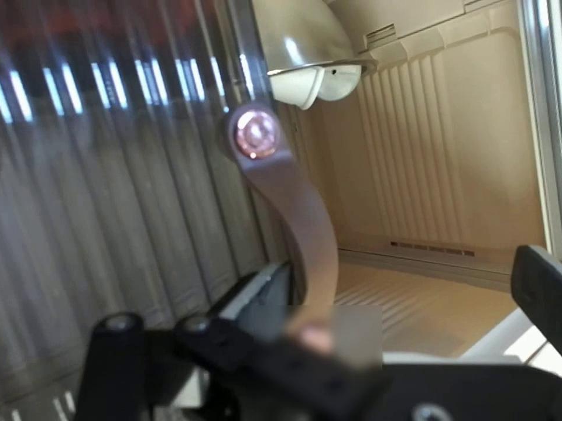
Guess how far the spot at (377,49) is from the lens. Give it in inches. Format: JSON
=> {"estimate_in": 15}
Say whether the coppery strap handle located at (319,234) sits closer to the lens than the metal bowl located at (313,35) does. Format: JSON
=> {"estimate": true}
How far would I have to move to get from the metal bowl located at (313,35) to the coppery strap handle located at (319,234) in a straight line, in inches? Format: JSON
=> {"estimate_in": 8}
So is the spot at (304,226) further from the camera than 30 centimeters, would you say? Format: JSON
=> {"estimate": false}
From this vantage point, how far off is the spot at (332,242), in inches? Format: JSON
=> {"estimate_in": 6}
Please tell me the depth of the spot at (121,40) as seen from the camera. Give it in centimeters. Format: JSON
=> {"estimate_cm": 13}
